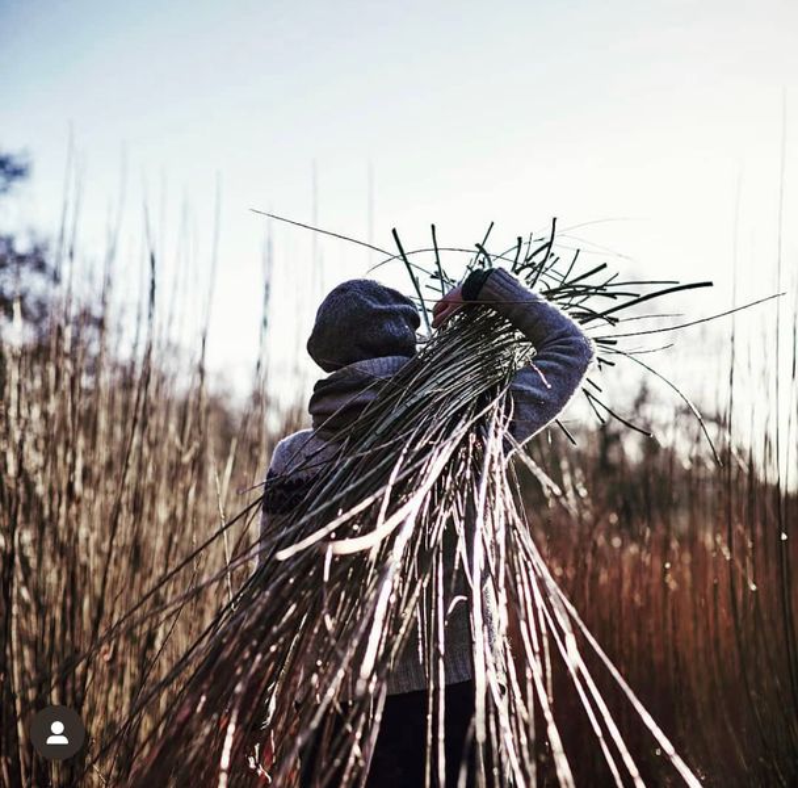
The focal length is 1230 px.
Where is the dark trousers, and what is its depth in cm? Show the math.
Pixel: (411, 741)
Opposite edges: (301, 787), (473, 712)
Span in pixels = sqrt((473 - 301)^2 + (787 - 712)^2) = 188 px
True span: about 39.5 cm
Depth = focal length * true span / span in pixels = 1230 * 39.5 / 188 = 258.4 cm
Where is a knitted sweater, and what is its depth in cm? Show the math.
Pixel: (525, 422)
Opposite edges: (344, 694), (525, 288)
Span in pixels = sqrt((525 - 344)^2 + (694 - 288)^2) = 445 px
True span: about 96.1 cm
Depth = focal length * true span / span in pixels = 1230 * 96.1 / 445 = 265.6 cm
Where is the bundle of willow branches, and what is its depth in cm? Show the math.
Pixel: (399, 578)
Opposite edges: (273, 783), (600, 267)
Span in pixels = sqrt((600 - 273)^2 + (783 - 267)^2) = 611 px
True span: about 111.8 cm
Depth = focal length * true span / span in pixels = 1230 * 111.8 / 611 = 225.1 cm
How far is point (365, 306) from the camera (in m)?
2.854
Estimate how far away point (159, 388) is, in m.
3.486
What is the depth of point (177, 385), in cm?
368.4
